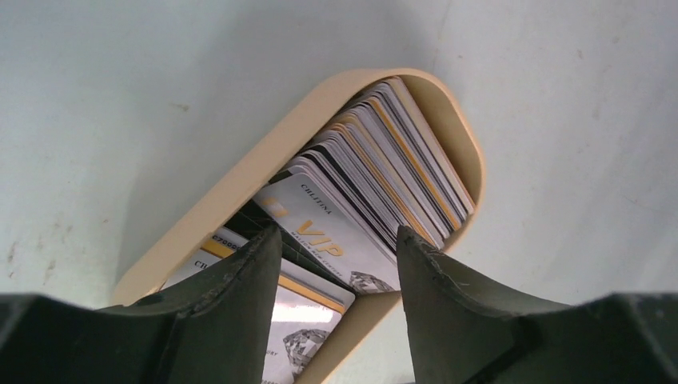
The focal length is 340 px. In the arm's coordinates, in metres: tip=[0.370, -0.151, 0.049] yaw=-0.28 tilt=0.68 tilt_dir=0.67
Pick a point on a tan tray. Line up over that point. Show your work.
Tan tray: pixel (321, 104)
Going straight down, the gripper lands at: (333, 230)
Error right in the picture ≈ -0.001 m
Error up in the picture ≈ 0.054 m
Picture right, in the arm's axes = (cos(yaw), sin(yaw)) = (cos(-0.28), sin(-0.28)) = (0.961, -0.276)
Picture up, in the arm's axes = (-sin(yaw), cos(yaw)) = (0.276, 0.961)
Move = error right × picture right + error up × picture up = -0.001 × (0.961, -0.276) + 0.054 × (0.276, 0.961) = (0.014, 0.052) m
New position = tip + move = (0.370, -0.151) + (0.014, 0.052) = (0.384, -0.099) m
Distance to move = √(0.014² + 0.052²) = 0.054 m
Lined up before the move (within 0.02 m)? 0.054 ≥ 0.02, so no
